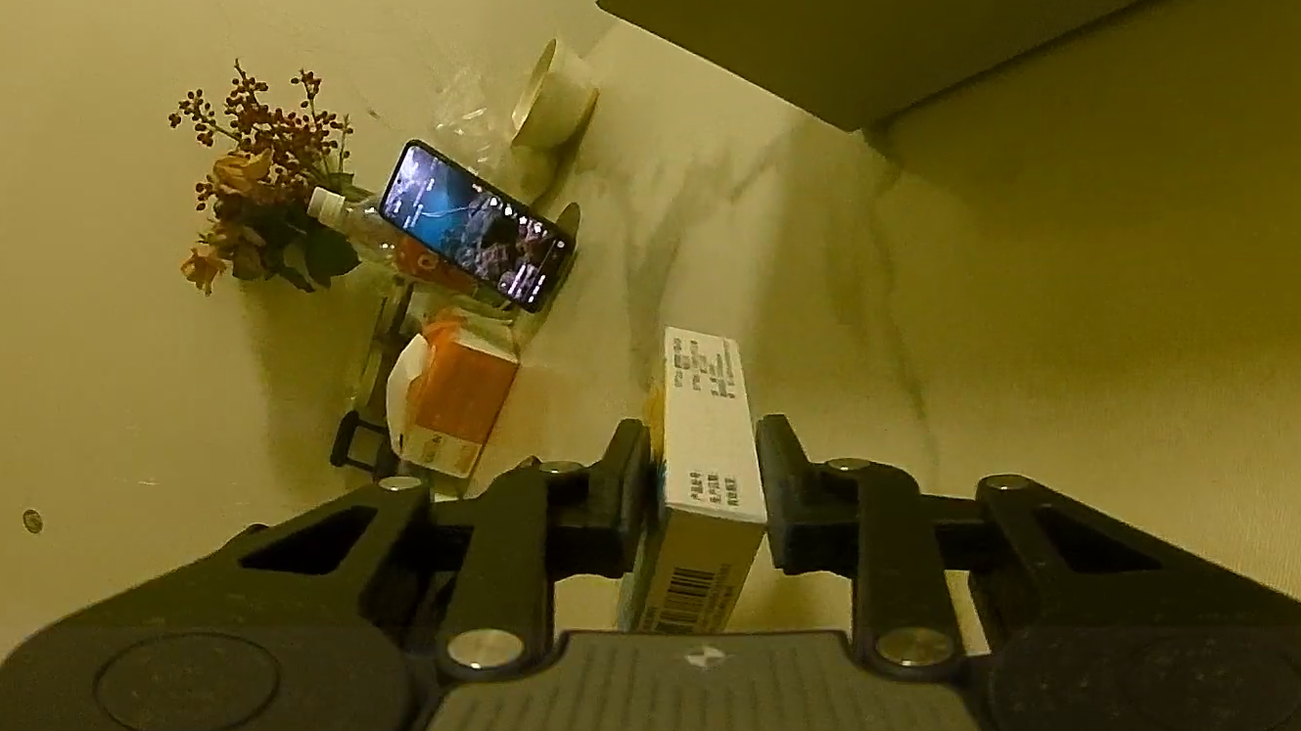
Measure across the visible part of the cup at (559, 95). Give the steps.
Real size ~ 10.3 cm
Opposite edges: (533, 149), (579, 56)
Size in pixels = sqrt((579 - 533)**2 + (149 - 56)**2) = 104 px
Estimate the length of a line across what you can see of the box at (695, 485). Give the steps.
Real size ~ 1.6 cm
Opposite edges: (657, 480), (763, 496)
Size in pixels = sqrt((763 - 657)**2 + (496 - 480)**2) = 107 px
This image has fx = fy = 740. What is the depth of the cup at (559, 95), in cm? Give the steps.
Depth = focal length * real size / size in pixels = 740 * 10.3 / 104 = 73.3 cm
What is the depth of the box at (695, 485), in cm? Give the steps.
Depth = focal length * real size / size in pixels = 740 * 1.6 / 107 = 11.1 cm
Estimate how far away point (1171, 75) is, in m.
0.160
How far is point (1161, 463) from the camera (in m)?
0.136
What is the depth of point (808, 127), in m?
0.322
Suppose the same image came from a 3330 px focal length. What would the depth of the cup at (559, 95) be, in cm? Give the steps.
Depth = focal length * real size / size in pixels = 3330 * 10.3 / 104 = 329.8 cm
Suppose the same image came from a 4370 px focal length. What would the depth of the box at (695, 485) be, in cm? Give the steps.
Depth = focal length * real size / size in pixels = 4370 * 1.6 / 107 = 65.3 cm
